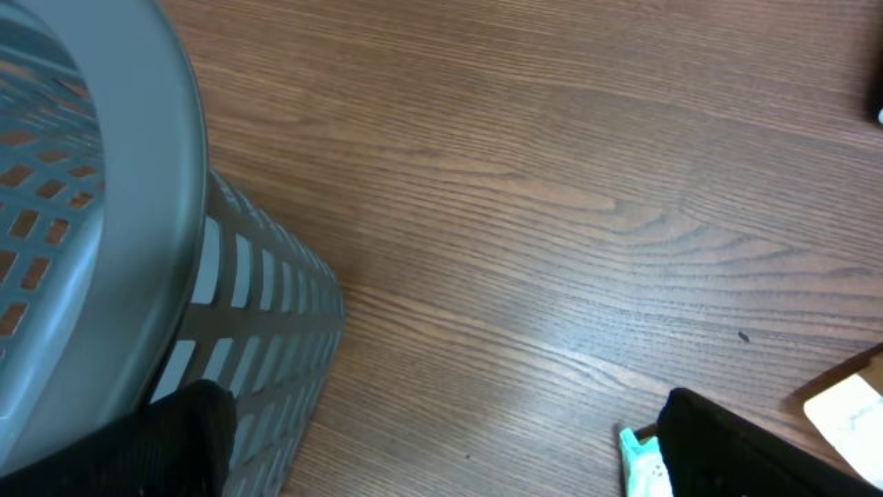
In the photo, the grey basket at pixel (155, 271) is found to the left of the gripper.
